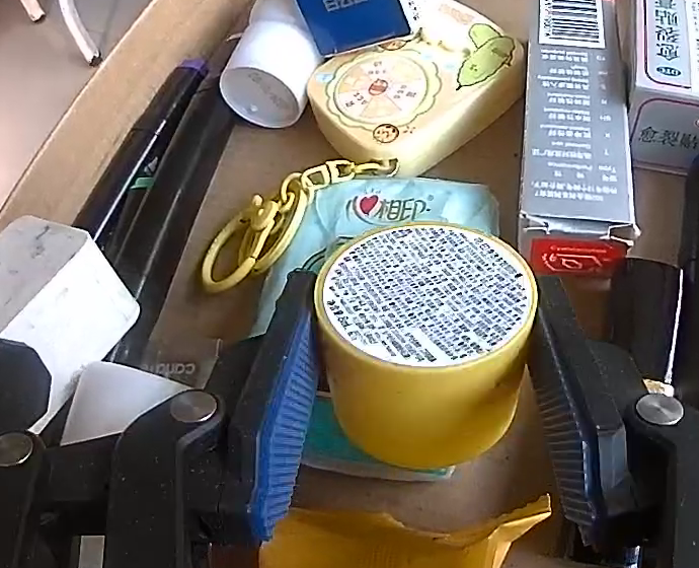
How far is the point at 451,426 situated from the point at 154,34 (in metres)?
0.176

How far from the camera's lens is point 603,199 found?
0.435 feet

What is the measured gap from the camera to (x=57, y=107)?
5.196 feet

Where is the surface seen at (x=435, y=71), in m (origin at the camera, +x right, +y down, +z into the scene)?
(0.024, -0.061, 0.172)

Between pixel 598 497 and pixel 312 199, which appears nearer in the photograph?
pixel 598 497

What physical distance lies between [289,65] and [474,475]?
12.4cm

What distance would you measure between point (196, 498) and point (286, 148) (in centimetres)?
13.9

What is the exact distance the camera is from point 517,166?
0.169m

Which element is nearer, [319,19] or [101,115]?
[319,19]

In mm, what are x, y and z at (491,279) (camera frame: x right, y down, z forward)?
(25, 0, 110)

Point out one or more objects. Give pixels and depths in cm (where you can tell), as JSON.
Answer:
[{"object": "yellow keychain toy", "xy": [420, 89], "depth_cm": 16.9}, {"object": "white medicine carton", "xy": [691, 69], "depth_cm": 13.6}, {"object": "white bottle", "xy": [268, 74], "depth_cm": 17.5}, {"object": "yellow round jar", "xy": [431, 383], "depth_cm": 9.9}, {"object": "silver carton", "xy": [572, 110], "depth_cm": 14.5}, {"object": "tissue packet", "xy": [420, 206]}]

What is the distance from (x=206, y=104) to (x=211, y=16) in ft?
0.195

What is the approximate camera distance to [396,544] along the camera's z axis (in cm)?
11.0

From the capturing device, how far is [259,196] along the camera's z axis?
19.0cm

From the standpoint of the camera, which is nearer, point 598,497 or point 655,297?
point 598,497

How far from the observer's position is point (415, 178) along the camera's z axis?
158 millimetres

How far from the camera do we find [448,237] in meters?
0.117

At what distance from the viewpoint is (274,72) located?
0.571 ft
